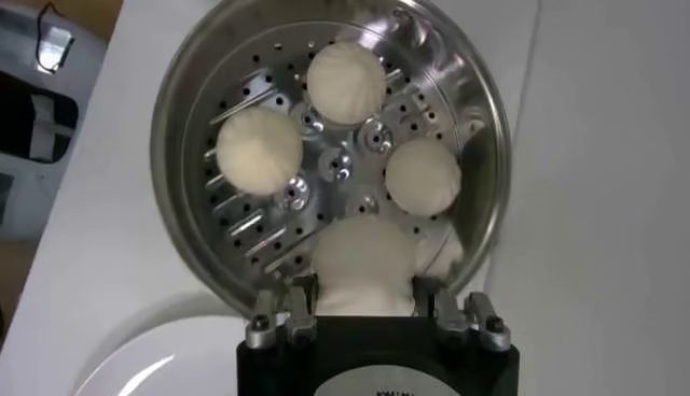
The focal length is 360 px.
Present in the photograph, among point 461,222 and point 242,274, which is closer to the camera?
point 242,274

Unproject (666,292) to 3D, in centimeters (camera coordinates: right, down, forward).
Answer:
(56.6, 16.0, 63.2)

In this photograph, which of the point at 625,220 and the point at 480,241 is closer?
the point at 480,241

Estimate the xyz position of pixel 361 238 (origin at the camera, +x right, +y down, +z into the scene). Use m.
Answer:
(0.009, 0.025, 0.247)

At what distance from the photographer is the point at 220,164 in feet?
1.007

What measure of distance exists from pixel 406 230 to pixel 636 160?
1.773 ft

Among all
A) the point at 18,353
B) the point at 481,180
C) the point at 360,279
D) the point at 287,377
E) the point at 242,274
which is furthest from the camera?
the point at 18,353

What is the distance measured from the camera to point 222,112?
331mm

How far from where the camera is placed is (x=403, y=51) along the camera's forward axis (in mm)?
367

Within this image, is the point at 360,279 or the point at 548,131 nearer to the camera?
the point at 360,279

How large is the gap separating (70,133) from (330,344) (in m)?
1.017

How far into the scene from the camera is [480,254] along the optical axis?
0.321 meters

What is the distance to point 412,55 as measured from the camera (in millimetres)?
368

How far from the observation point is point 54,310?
0.418 m

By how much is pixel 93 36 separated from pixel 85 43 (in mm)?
29

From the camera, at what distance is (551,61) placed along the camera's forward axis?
2.009ft

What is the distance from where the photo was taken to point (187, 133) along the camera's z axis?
31.0 cm

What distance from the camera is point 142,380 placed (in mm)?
423

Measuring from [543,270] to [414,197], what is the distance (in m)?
0.357

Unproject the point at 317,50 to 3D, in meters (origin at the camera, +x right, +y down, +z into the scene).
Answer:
(-0.031, -0.152, 0.356)

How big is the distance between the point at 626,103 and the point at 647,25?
16.8cm

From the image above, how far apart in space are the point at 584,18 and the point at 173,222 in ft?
2.474

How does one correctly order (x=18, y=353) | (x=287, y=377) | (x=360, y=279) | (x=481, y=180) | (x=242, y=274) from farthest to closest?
(x=18, y=353), (x=481, y=180), (x=242, y=274), (x=360, y=279), (x=287, y=377)
